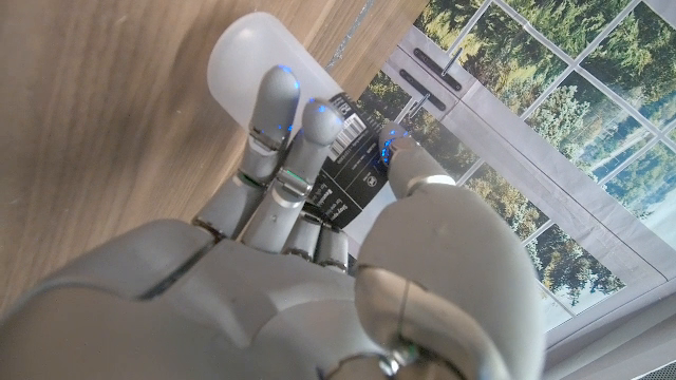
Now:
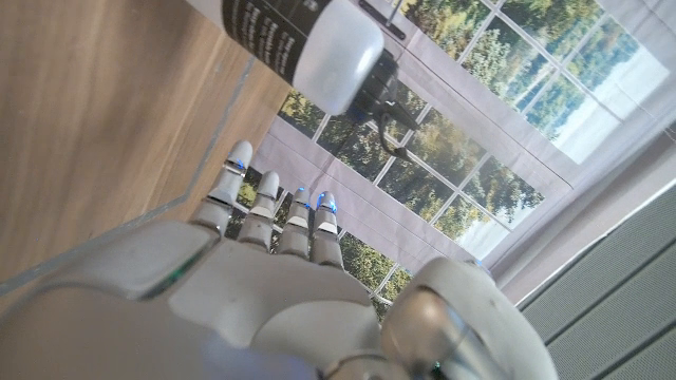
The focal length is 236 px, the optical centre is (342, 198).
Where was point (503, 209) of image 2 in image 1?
[565, 288]
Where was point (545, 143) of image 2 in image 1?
[631, 220]
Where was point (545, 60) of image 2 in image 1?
[638, 124]
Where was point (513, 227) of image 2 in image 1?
[578, 312]
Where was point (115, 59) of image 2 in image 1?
[157, 152]
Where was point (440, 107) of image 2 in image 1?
[495, 163]
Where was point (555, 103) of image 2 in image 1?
[648, 176]
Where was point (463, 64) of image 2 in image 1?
[527, 121]
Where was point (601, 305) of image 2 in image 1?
out of view
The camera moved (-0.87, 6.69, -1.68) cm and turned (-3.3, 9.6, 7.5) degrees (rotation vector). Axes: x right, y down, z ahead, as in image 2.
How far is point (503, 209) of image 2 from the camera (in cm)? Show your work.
Match in image 1: (565, 288)
Lens distortion: small, but non-square pixels can throw off triangulation
Depth by eye ≈ 65.3 cm
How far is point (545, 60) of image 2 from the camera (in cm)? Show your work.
Match in image 1: (638, 124)
Lens distortion: small, but non-square pixels can throw off triangulation
Depth by eye ≈ 53.5 cm
